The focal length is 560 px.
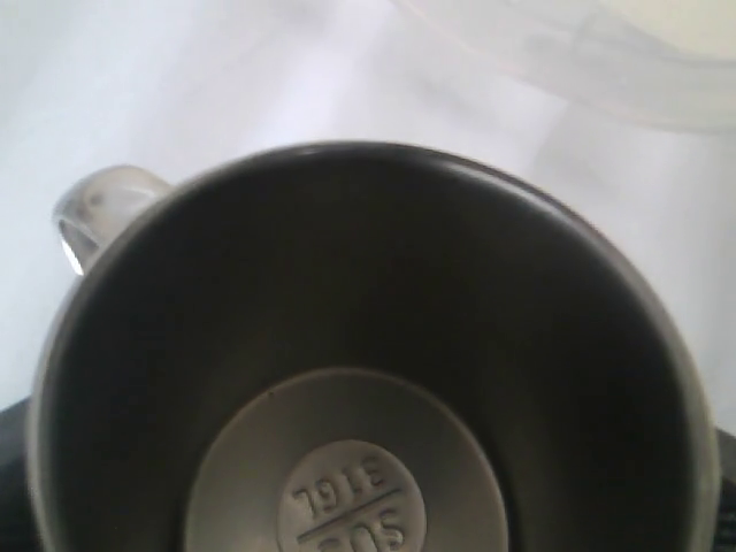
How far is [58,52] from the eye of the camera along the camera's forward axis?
37.0 cm

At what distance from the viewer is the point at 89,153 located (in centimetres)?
37.4

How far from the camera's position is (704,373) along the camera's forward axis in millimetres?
410

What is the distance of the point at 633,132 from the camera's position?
0.397m

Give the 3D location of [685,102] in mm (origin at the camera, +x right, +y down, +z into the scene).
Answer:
(223, -103, 399)

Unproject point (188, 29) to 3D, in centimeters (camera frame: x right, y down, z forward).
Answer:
(-11.7, -14.5, 37.5)

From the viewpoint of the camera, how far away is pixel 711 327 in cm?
40.9

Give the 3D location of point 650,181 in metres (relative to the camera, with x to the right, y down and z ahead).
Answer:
(0.199, -0.048, 0.400)

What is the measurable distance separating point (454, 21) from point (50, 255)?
0.311 metres

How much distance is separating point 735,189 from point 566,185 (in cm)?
12.2

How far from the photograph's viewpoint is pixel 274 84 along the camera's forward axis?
0.381 meters

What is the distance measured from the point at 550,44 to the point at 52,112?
0.334m

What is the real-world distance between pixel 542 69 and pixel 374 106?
0.388 ft

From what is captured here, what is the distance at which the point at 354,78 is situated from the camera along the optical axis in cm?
38.4

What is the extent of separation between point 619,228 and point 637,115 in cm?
7.9

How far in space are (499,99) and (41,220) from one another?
31.5cm

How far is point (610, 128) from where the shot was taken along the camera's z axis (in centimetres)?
39.6

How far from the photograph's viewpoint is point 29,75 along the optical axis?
14.54 inches
